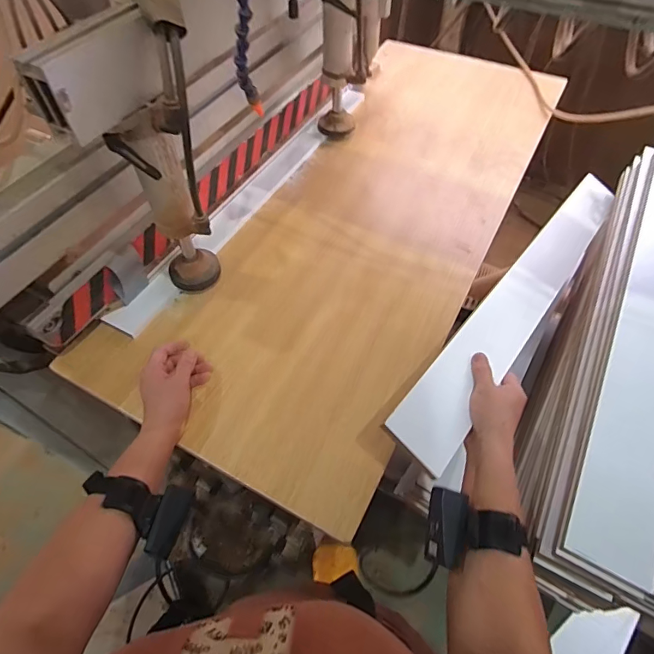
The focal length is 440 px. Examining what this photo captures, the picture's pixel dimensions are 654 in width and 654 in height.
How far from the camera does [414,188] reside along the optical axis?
0.834 meters

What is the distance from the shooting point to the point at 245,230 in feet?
2.526

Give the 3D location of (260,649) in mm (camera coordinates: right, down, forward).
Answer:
(-46, 222, 300)

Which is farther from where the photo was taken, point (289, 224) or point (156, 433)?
point (289, 224)

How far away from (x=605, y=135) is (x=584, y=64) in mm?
359

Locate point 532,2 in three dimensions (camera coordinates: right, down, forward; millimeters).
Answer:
(190, -300, 403)

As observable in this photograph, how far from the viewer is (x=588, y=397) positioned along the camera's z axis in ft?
1.752

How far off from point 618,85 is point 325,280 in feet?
5.496

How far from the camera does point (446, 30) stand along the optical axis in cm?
181.1

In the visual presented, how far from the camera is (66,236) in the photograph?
538mm

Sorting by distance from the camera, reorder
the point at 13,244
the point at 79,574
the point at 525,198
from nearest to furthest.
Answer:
the point at 79,574 → the point at 13,244 → the point at 525,198

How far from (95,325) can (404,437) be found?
0.486m

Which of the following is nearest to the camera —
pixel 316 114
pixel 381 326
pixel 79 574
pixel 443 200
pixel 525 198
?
pixel 79 574

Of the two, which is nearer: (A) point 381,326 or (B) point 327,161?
(A) point 381,326

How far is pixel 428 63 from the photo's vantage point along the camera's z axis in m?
1.124

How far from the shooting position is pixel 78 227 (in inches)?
21.59

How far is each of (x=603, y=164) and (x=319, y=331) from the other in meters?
1.953

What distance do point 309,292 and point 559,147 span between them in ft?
6.144

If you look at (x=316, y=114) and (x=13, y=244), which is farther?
(x=316, y=114)

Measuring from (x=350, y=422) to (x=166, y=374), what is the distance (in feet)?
0.790

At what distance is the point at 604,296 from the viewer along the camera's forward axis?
643 millimetres

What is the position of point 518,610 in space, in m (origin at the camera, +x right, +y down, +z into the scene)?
(0.168, 0.248, 0.382)

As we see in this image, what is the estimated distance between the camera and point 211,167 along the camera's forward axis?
2.432 feet
